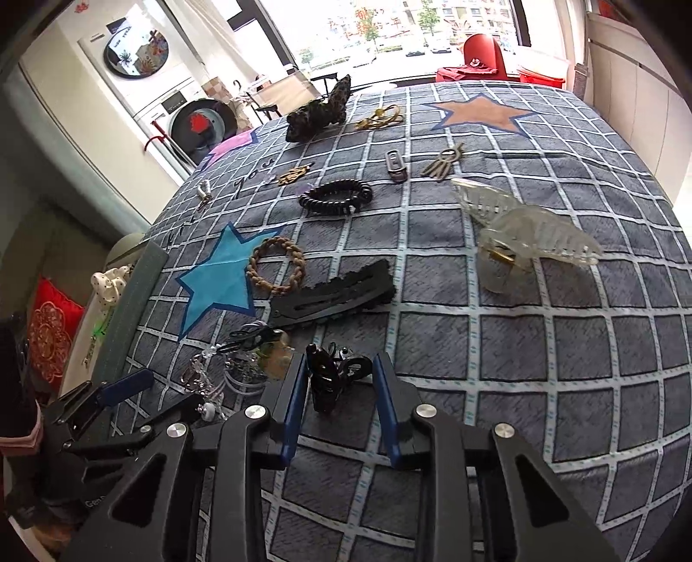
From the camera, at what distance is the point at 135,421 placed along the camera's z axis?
0.172 m

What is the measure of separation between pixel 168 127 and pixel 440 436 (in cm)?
186.4

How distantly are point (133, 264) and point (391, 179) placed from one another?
36.1 cm

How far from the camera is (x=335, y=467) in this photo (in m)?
0.109

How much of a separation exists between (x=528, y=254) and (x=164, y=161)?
1.454 metres

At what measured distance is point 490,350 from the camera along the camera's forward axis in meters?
0.111

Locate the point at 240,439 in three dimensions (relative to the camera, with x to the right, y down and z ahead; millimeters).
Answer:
(-28, 41, 65)

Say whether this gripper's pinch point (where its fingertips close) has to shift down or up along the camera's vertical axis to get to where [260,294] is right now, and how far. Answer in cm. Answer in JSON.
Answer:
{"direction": "up", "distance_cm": 3.8}

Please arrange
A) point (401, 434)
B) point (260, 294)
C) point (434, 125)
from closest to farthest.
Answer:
point (401, 434) < point (260, 294) < point (434, 125)

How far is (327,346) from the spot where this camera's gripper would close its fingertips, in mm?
21

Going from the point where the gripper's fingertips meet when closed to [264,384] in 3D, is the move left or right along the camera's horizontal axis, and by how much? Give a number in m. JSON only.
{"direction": "left", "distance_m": 0.044}

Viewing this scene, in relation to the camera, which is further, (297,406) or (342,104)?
(342,104)

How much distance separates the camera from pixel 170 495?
0.041 meters

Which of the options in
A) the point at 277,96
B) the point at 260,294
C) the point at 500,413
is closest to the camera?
the point at 500,413

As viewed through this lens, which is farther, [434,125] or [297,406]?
[434,125]

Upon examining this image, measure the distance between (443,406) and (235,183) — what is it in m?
0.351

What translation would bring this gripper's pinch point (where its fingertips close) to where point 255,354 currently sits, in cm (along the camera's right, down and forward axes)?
(-4.9, -0.2, 1.7)

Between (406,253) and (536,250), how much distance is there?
8.3 cm

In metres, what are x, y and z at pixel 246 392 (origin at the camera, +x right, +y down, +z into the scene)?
(-0.056, 0.059, 0.148)

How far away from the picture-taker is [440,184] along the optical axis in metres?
0.182

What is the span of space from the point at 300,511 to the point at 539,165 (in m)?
0.293

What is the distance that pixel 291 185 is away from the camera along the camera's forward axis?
25.6 cm

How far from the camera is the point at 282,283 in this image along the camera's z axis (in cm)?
18.5

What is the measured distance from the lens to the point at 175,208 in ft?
1.295

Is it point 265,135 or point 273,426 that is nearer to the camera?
point 273,426

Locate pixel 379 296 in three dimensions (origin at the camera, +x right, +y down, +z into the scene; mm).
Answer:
(21, 1, 140)

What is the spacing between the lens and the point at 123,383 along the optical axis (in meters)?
0.159
